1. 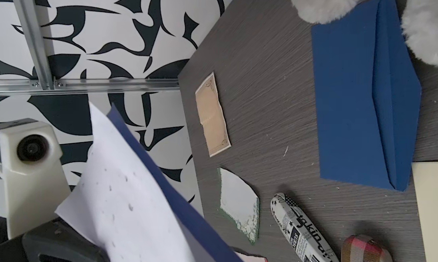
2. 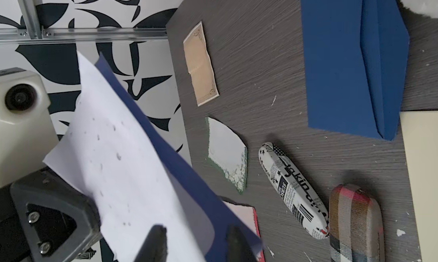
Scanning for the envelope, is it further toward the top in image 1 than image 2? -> No
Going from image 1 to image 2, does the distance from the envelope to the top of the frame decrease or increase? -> Decrease
